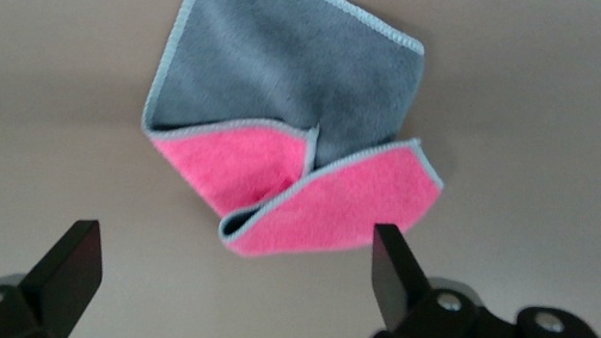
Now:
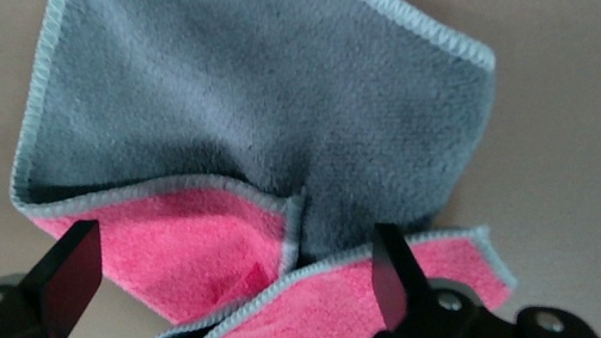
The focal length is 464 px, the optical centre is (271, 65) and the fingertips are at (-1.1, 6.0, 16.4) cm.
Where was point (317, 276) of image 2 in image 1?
[325, 176]
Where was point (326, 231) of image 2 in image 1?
[331, 148]
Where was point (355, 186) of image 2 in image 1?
[348, 121]
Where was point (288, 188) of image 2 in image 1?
[309, 124]
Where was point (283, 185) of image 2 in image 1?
[306, 122]
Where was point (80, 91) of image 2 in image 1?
[190, 64]
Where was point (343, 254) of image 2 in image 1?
[341, 161]
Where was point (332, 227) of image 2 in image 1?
[335, 146]
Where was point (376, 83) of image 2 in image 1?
[360, 61]
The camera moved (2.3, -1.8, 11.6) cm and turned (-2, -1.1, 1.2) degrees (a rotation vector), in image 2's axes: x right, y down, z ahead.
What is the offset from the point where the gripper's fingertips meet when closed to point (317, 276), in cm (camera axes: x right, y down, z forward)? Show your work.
In image 1: (325, 176)
Lens distortion: small
Without the rotation = (325, 176) rotated by (2, 1.1, -1.2) degrees = (336, 158)
Parallax in y = 158 - 276 = -118 px
Pixels from centre = 158 - 65 = 93 px
Depth = (focal length * move down - pixels from centre * move ahead) / parallax = (464 * (-1.8) - 93 * 11.6) / (-118) = (-835.2 - 1078.8) / (-118) = -1914 / (-118) = 16.2 cm
Right of the camera = (x - centre x) * depth / focal length = (317 - 271) * 16.2 / 464 = 1.6 cm
Down from the camera = (y - centre y) * depth / focal length = (276 - 65) * 16.2 / 464 = 7.4 cm
From the fingertips = (right, down, depth) - fingertips = (1.6, 7.4, 16.2) - (-1.1, 6.0, 16.4) = (2.7, 1.4, -0.2) cm
Between the fingers? maybe
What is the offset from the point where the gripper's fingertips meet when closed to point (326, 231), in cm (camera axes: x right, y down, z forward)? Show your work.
In image 1: (331, 148)
Lens distortion: small
Without the rotation = (331, 148) rotated by (2, 1.1, -1.2) degrees = (341, 130)
Parallax in y = 130 - 231 = -101 px
Pixels from centre = 130 - 65 = 65 px
Depth = (focal length * move down - pixels from centre * move ahead) / parallax = (464 * (-1.8) - 65 * 11.6) / (-101) = (-835.2 - 754) / (-101) = -1589.2 / (-101) = 15.7 cm
Right of the camera = (x - centre x) * depth / focal length = (326 - 271) * 15.7 / 464 = 1.9 cm
Down from the camera = (y - centre y) * depth / focal length = (231 - 65) * 15.7 / 464 = 5.6 cm
From the fingertips = (right, down, depth) - fingertips = (1.9, 5.6, 15.7) - (-1.1, 6.0, 16.4) = (3.0, -0.4, -0.7) cm
Between the fingers? maybe
